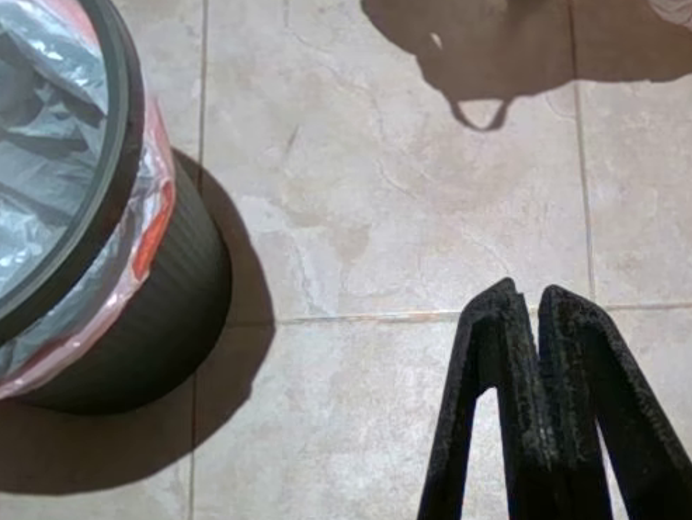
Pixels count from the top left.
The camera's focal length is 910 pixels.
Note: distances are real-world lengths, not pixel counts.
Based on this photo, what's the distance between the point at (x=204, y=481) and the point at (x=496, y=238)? Straight line: 288 millimeters.
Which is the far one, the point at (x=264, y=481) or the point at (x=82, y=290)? The point at (x=264, y=481).
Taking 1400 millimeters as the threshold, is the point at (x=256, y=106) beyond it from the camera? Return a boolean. False
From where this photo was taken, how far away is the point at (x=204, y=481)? It's roughly 679 millimeters from the lens.
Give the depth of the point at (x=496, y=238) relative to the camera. 707 millimeters, roughly.
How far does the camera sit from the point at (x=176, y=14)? 801 millimeters, roughly.
